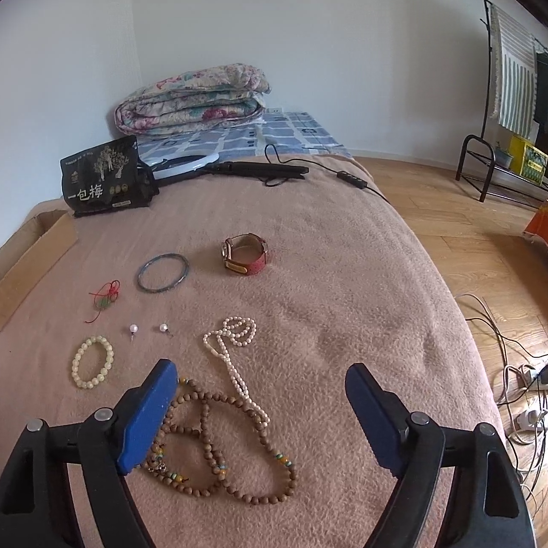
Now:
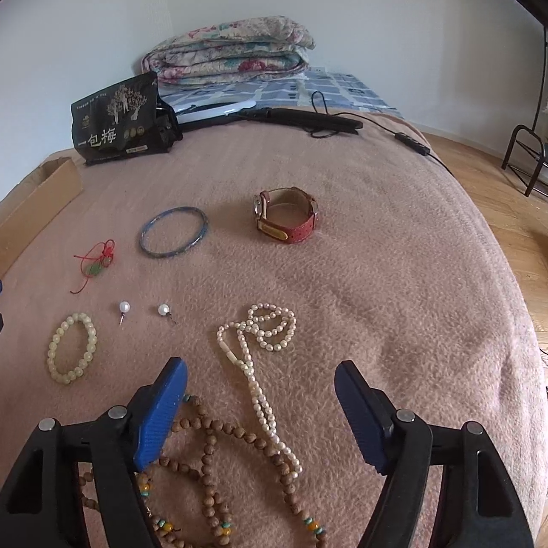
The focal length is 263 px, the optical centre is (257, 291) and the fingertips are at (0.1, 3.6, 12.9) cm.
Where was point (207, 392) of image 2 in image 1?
[200, 377]
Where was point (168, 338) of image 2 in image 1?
[168, 346]
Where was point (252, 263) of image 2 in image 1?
[223, 291]
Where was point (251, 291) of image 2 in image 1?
[224, 309]
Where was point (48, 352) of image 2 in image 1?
[72, 367]
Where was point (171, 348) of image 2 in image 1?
[172, 352]
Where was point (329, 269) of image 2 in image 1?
[277, 289]
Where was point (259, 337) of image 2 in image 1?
[232, 338]
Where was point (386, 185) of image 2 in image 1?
[324, 221]
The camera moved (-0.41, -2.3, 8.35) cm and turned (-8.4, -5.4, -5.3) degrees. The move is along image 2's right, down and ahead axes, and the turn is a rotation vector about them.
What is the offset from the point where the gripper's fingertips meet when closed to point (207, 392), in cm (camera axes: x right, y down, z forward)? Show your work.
Same point in image 1: (200, 377)
Lens distortion: small
Without the rotation = (200, 377) rotated by (8.4, 5.4, 5.3) degrees = (221, 331)
Parallax in y = 331 - 392 = -61 px
Pixels from centre = 331 - 291 = 40 px
Depth = (focal length × move down - pixels from centre × move ahead) / parallax = (263 × (-2.3) - 40 × 8.35) / (-61) = (-604.9 - 334) / (-61) = -938.9 / (-61) = 15.4 cm
Right of the camera ≈ -3.1 cm
Down from the camera ≈ 6.3 cm
Offset = (right, down, depth) - fingertips = (-3.1, 6.3, 15.4) - (0.1, 3.6, 12.9) = (-3.2, 2.7, 2.5) cm
Between the fingers? no
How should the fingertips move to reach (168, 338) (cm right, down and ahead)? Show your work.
Same point in image 1: (168, 346)
Lens distortion: small
Without the rotation = (168, 346) rotated by (8.4, 5.4, 5.3) degrees = (193, 299)
Parallax in y = 299 - 338 = -39 px
Pixels from centre = 299 - 291 = 8 px
Depth = (focal length × move down - pixels from centre × move ahead) / parallax = (263 × (-2.3) - 8 × 8.35) / (-39) = (-604.9 - 66.8) / (-39) = -671.7 / (-39) = 17.2 cm
Right of the camera ≈ -6.2 cm
Down from the camera ≈ 3.2 cm
Offset = (right, down, depth) - fingertips = (-6.2, 3.2, 17.2) - (0.1, 3.6, 12.9) = (-6.3, -0.4, 4.3) cm
Between the fingers? no
